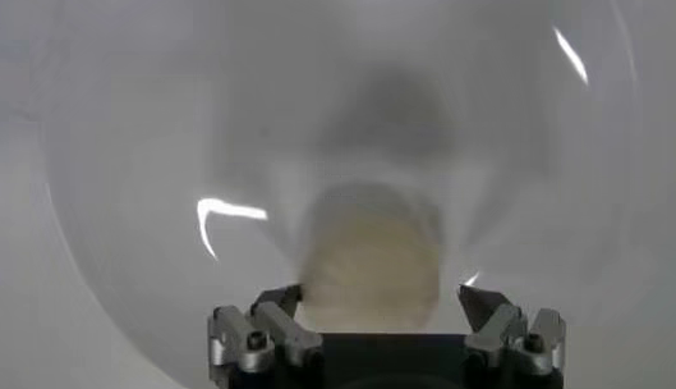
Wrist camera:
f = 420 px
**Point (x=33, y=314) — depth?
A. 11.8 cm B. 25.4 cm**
B

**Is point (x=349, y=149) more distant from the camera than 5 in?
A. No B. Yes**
B

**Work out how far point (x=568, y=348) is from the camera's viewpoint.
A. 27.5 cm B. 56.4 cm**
A

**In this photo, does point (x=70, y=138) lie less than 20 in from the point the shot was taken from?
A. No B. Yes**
B

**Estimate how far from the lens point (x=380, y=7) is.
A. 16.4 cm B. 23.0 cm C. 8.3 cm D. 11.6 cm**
B

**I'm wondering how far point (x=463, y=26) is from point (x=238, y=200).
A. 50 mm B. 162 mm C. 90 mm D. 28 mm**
B

